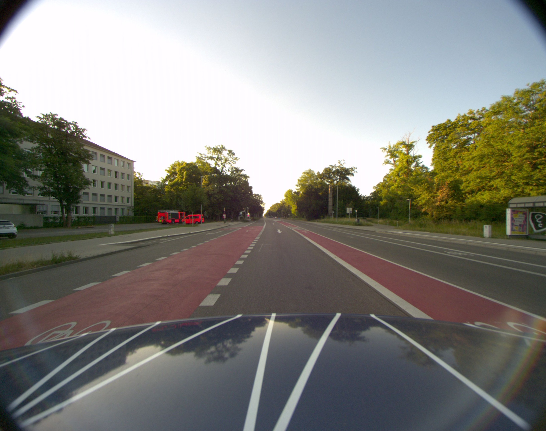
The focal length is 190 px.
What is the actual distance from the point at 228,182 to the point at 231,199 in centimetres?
465

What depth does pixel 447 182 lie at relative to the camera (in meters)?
26.7

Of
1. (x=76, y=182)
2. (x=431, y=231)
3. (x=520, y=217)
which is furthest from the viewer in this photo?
(x=76, y=182)

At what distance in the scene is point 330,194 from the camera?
62.1 meters

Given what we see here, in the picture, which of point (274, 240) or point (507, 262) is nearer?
point (507, 262)

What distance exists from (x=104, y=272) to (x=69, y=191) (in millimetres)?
34068

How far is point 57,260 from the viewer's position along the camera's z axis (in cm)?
684

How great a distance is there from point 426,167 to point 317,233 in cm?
4906

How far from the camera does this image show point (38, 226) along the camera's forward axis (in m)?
27.5

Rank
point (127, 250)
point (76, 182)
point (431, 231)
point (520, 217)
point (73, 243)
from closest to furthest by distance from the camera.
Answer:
point (127, 250), point (73, 243), point (520, 217), point (431, 231), point (76, 182)

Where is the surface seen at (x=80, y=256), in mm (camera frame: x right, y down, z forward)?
(-8580, 1711, 8506)

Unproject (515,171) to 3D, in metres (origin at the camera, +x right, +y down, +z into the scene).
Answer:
(26.15, -5.02, 20.80)

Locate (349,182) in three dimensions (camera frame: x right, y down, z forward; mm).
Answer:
(24596, -11430, 62656)

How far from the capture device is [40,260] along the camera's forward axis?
662 centimetres

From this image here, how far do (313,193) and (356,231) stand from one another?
4276 cm

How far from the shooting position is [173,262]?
7.37 meters

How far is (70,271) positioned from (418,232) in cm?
2553

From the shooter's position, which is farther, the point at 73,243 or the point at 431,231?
the point at 431,231

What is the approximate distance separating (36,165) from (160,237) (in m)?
18.9

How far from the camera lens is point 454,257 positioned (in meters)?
8.16

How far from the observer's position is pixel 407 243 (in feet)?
40.1

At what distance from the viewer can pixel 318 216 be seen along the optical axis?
65.6m

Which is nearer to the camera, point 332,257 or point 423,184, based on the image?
point 332,257
